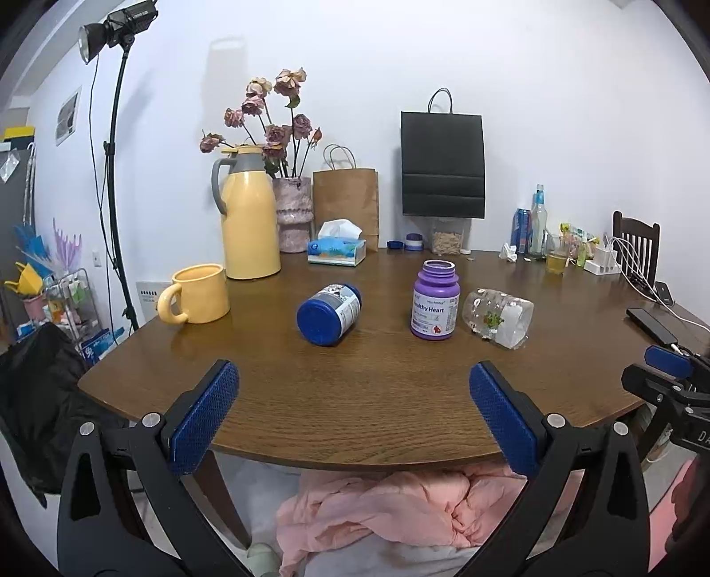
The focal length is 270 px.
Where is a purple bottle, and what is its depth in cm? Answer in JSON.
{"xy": [435, 302], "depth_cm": 34.0}
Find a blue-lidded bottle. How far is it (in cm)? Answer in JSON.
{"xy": [330, 308], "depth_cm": 32.9}
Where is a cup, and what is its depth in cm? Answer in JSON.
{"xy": [496, 316], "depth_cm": 32.2}
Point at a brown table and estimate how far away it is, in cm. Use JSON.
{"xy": [355, 399], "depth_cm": 25.8}
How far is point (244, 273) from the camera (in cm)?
60.1
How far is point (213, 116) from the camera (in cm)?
81.0
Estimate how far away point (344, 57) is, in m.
0.72
